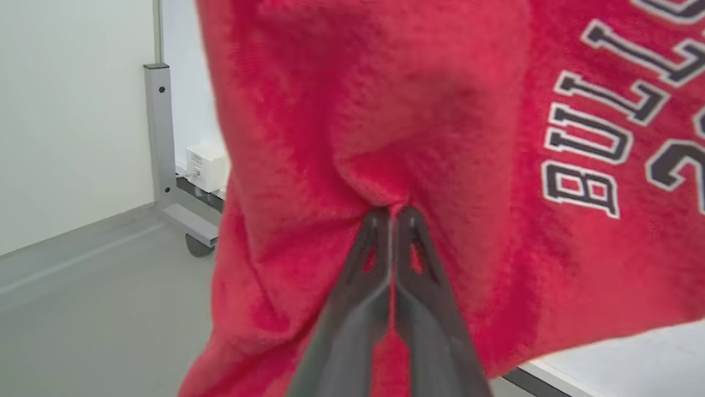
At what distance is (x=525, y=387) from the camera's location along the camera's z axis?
709mm

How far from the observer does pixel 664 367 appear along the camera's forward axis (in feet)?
1.834

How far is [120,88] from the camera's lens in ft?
2.667

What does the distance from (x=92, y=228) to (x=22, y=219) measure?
125 millimetres

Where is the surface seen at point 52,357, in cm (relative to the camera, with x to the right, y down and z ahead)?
(-47.6, 25.4, 70.3)

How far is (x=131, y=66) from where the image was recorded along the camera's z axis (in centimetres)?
81.2

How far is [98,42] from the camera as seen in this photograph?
2.481ft

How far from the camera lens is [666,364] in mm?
555

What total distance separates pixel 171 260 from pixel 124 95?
0.347 metres

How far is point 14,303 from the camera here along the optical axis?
785mm

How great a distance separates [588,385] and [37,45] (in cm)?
104.0

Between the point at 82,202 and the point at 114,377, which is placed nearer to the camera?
the point at 114,377

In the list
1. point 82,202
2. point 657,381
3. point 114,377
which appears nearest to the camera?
point 657,381

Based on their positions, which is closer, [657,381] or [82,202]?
[657,381]

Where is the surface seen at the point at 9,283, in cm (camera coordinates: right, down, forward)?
(-62.2, 15.4, 80.6)

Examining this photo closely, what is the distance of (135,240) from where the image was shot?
98.2cm

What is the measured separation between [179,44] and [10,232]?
50.6cm

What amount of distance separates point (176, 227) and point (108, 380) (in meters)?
0.418

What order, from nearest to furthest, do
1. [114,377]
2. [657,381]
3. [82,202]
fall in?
[657,381], [114,377], [82,202]

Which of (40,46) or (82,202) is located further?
(82,202)

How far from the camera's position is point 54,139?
769mm

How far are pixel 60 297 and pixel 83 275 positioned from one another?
0.199 feet

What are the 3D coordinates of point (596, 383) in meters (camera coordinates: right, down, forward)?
(0.392, 0.300, 0.633)
